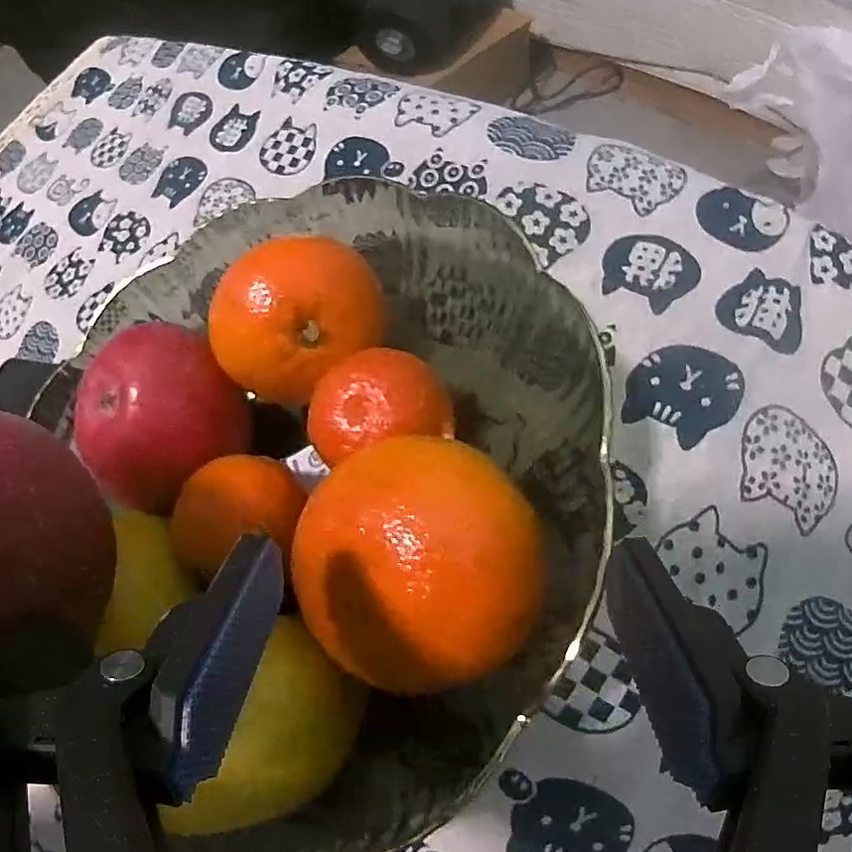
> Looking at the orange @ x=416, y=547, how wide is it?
6.3 centimetres
